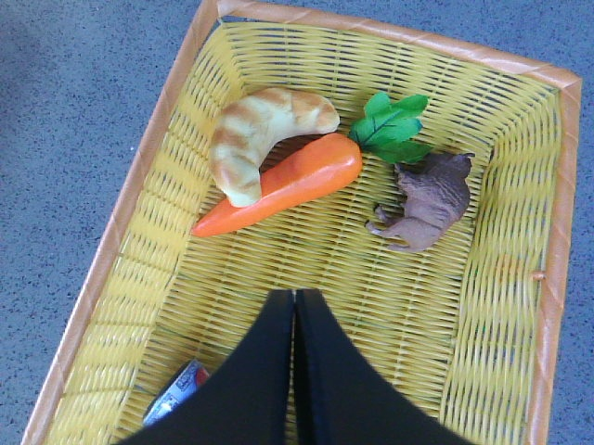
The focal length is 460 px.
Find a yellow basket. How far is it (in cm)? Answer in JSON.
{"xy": [455, 320], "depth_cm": 34.4}
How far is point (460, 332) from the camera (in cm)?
33.8
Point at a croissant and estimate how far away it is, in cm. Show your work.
Position in the image: (269, 116)
Endpoints: (214, 178), (308, 92)
Size in pixels = √((308 − 214)² + (178 − 92)²) = 127 px
Physical size ≈ 10.0 cm
Distance from the camera = focal length × physical size / size in pixels = 460 × 10.0 / 127 = 36.2 cm
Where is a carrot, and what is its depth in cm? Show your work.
Position in the image: (329, 162)
Endpoints: (191, 232), (358, 149)
Size in pixels = √((358 − 191)² + (232 − 149)²) = 186 px
Physical size ≈ 14.2 cm
Distance from the camera = focal length × physical size / size in pixels = 460 × 14.2 / 186 = 35.1 cm
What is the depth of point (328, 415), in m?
0.06
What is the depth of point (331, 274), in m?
0.35
